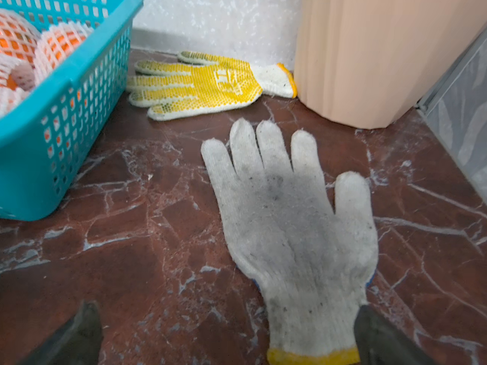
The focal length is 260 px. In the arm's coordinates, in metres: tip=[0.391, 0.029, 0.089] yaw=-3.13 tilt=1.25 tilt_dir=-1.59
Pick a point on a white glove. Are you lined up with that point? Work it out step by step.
White glove: pixel (291, 233)
Where the gripper would land, going straight down: (213, 364)
Gap right in the image: about 0.059 m
Gap up in the image: about 0.082 m
Image right, in the arm's axes = (cos(yaw), sin(yaw)) = (cos(-3.13), sin(-3.13)) = (-1.000, -0.012)
Image up, in the arm's axes = (-sin(yaw), cos(yaw)) = (0.012, -1.000)
Move = gap right * image right + gap up * image up = 0.059 * (-1.000, -0.012) + 0.082 * (0.012, -1.000) = (-0.058, -0.083) m
New position = tip + move = (0.391, 0.029) + (-0.058, -0.083) = (0.333, -0.054) m
Length of the move = sqrt((-0.058)^2 + (-0.083)^2) = 0.101 m
Lined up (within 0.02 m)? 0.101 >= 0.02, so no
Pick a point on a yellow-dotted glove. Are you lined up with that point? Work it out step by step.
Yellow-dotted glove: pixel (204, 83)
Where the gripper would land, going straight down: (213, 364)
Gap right in the image: about -0.025 m
Gap up in the image: about 0.285 m
Image right, in the arm's axes = (cos(yaw), sin(yaw)) = (cos(-3.13), sin(-3.13)) = (-1.000, -0.012)
Image up, in the arm's axes = (-sin(yaw), cos(yaw)) = (0.012, -1.000)
Move = gap right * image right + gap up * image up = -0.025 * (-1.000, -0.012) + 0.285 * (0.012, -1.000) = (0.028, -0.285) m
New position = tip + move = (0.391, 0.029) + (0.028, -0.285) = (0.419, -0.256) m
Length of the move = sqrt(0.028^2 + (-0.285)^2) = 0.286 m
Lined up (within 0.02 m)? 0.286 >= 0.02, so no
